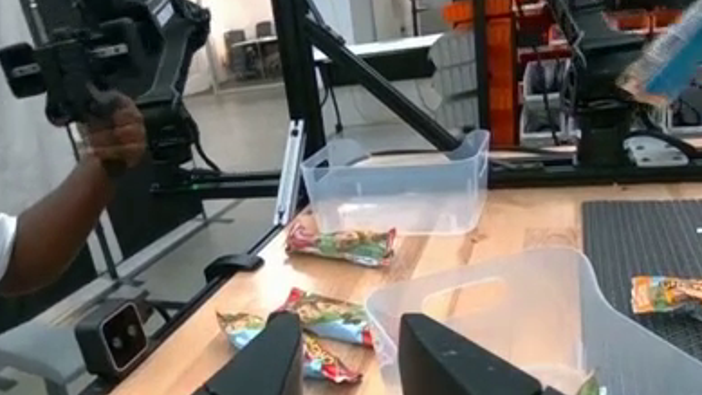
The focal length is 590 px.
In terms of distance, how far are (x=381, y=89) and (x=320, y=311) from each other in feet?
1.237

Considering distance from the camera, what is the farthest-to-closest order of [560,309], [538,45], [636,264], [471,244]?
[538,45]
[471,244]
[636,264]
[560,309]

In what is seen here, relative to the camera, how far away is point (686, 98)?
2.239 m

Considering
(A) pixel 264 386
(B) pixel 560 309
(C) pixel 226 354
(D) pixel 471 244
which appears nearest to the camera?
(A) pixel 264 386

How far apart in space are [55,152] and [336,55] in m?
2.243

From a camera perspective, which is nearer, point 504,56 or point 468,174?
point 468,174

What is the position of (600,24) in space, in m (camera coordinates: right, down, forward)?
(0.263, -0.184, 0.659)

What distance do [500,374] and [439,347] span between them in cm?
1.2

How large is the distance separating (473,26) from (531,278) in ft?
7.389

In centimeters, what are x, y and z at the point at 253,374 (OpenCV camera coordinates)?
(-1.3, 2.3, 7.5)

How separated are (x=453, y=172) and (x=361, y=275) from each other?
6.00 inches

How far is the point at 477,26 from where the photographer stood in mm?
2432

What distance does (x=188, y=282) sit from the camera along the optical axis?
2726 millimetres

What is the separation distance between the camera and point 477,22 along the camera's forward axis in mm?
2425

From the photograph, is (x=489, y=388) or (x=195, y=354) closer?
(x=489, y=388)

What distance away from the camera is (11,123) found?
2.358 m

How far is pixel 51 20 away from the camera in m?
2.565

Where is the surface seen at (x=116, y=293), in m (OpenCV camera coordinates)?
(-1.124, 0.457, 2.661)

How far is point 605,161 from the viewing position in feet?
2.309

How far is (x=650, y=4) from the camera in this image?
0.483m

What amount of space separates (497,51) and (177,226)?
2001 mm

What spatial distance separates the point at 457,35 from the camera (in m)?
2.597

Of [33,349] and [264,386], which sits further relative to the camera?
[33,349]
